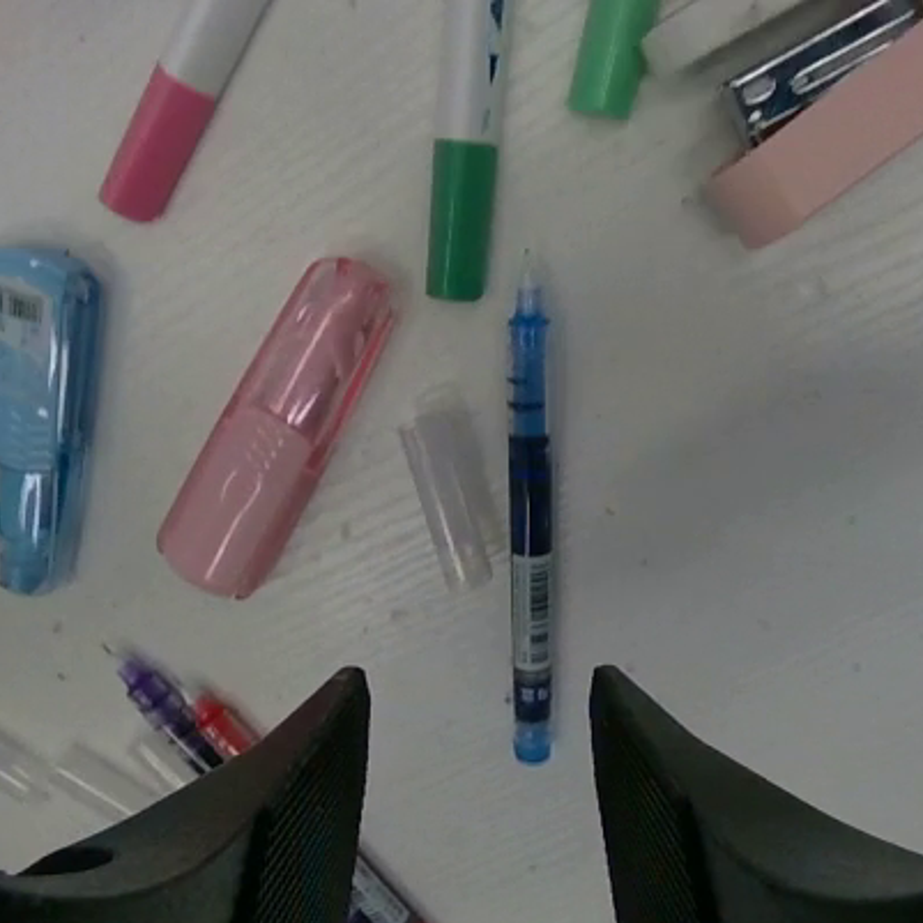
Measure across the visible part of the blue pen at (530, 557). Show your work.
Real span: about 12.2 cm
Endpoints: (526, 256), (534, 762)
Apparent span = sqrt((534 - 526)^2 + (762 - 256)^2) = 506 px
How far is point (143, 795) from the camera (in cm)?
26.0
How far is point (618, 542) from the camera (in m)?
0.211
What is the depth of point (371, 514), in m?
0.216
